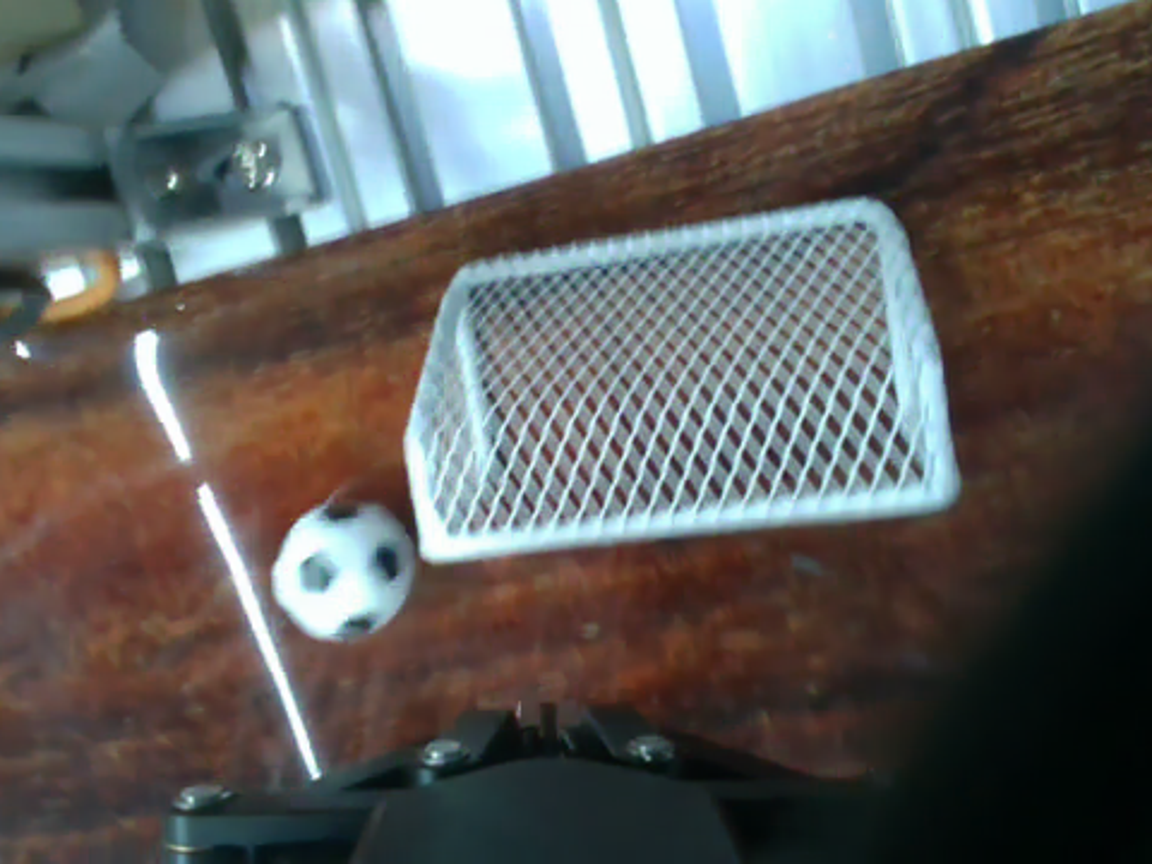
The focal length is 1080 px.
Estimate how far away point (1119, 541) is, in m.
0.28
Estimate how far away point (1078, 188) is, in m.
0.26
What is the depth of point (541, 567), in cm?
30.2
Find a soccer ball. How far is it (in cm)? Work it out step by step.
Location: (344, 574)
Endpoints: (294, 620), (395, 518)
Span in the image = sqrt((395 - 294)^2 + (620 - 518)^2) = 144 px
True span ≈ 3.8 cm
Distance = focal length * true span / span in the image = 1080 * 3.8 / 144 = 28.5 cm
